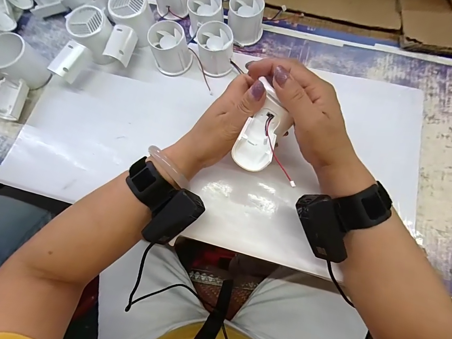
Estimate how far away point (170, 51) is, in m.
0.314
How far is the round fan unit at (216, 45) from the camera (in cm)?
33.6
